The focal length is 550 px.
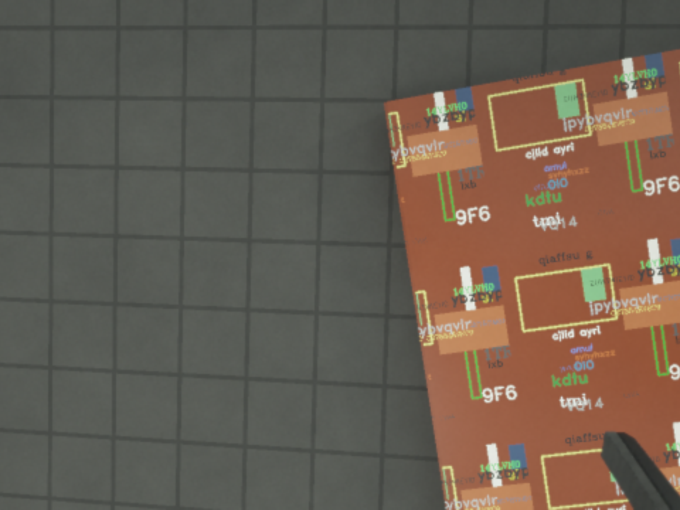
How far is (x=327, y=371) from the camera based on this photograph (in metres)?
0.206

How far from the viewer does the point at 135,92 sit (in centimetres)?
21.1

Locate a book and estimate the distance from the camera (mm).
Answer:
[615,276], 179 mm

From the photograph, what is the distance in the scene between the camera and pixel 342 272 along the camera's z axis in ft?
0.670

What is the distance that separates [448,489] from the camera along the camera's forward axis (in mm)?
189

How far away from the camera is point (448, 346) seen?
0.613 feet

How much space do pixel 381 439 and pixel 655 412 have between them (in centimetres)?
9.4

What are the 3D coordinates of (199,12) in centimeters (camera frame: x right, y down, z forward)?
(-5.2, -9.0, 20.6)

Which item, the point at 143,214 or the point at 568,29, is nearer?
the point at 568,29

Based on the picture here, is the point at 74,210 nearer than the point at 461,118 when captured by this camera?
No

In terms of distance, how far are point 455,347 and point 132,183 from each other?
0.443 ft

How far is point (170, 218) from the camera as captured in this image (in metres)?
0.211

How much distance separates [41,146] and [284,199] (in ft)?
0.319

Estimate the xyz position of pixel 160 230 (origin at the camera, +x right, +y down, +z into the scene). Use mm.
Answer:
(-68, -9, 212)

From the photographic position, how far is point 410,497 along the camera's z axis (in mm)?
205

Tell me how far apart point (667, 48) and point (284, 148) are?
0.139m

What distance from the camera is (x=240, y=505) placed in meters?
0.213
